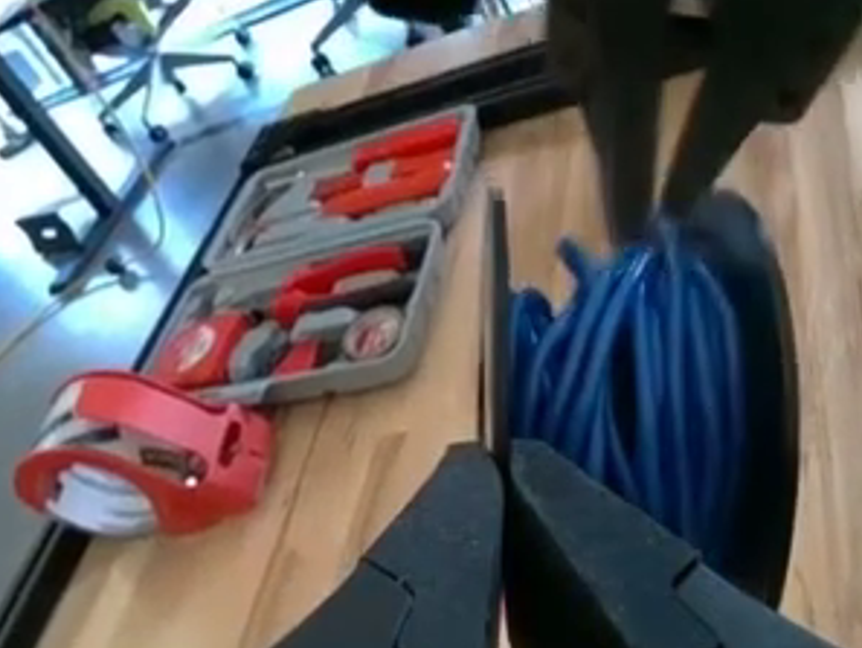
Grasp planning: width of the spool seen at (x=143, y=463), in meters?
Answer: Approx. 0.119 m
